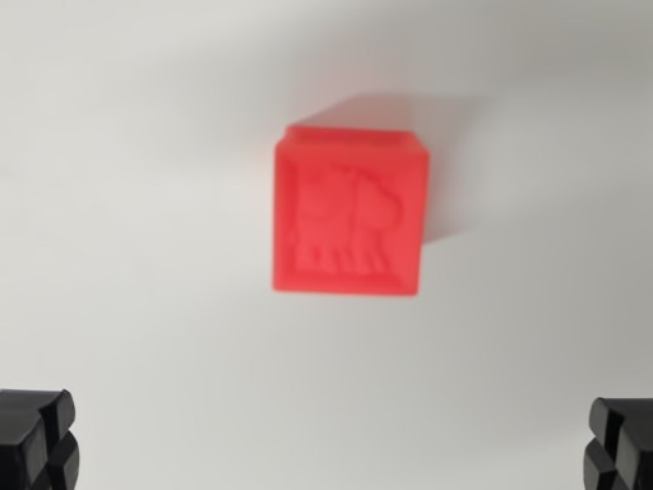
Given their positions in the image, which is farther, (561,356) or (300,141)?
(561,356)

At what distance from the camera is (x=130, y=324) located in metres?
0.304

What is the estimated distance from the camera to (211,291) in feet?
0.977

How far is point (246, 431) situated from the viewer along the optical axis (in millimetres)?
319

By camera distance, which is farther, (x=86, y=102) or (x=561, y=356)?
(x=561, y=356)

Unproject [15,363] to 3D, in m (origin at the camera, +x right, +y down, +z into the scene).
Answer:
(-0.147, 0.056, 0.313)

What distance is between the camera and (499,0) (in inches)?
10.02

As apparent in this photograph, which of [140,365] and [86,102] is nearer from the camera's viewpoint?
[86,102]

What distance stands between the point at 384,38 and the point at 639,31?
101 millimetres

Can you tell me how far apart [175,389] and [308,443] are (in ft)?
0.229

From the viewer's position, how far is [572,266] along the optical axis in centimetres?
28.7

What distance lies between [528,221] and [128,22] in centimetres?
18.7

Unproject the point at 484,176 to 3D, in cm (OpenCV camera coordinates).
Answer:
(6.8, -2.9, 27.6)

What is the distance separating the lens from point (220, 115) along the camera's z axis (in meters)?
0.273

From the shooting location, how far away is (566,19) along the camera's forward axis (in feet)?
0.839

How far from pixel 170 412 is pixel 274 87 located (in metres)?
0.164

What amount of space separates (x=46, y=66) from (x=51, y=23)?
0.018 m

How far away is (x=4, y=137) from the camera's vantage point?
0.280m

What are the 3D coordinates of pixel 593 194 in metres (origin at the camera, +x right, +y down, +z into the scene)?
(0.115, -0.022, 0.277)

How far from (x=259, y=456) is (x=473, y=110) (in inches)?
7.67

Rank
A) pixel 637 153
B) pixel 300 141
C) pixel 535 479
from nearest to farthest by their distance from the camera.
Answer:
pixel 300 141 < pixel 637 153 < pixel 535 479

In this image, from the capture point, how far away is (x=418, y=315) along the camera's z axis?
29.7 cm

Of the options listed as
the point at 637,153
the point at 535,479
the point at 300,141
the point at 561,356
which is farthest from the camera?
the point at 535,479
